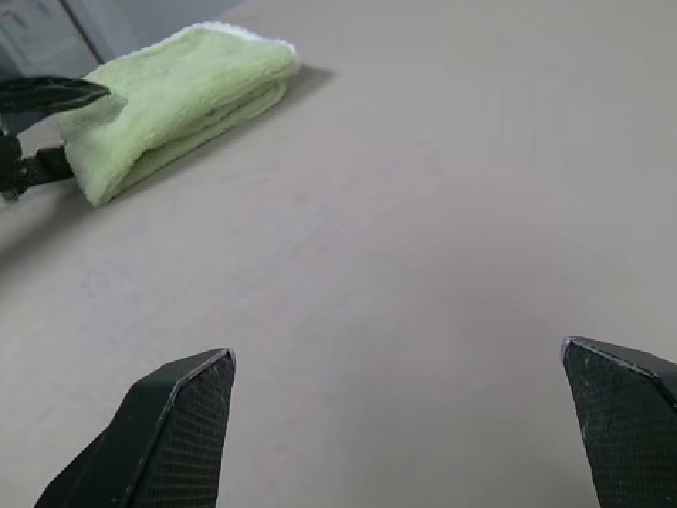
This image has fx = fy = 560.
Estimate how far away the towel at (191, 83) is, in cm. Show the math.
True size: about 16.1 cm
Endpoints: (67, 155), (271, 38)
Size in pixels = sqrt((271 - 67)^2 + (155 - 38)^2) = 235 px
Distance from the camera = focal length * true size / size in pixels = 560 * 16.1 / 235 = 38.4 cm
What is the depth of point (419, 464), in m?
0.154
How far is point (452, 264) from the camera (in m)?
0.214
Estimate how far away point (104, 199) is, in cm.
36.6
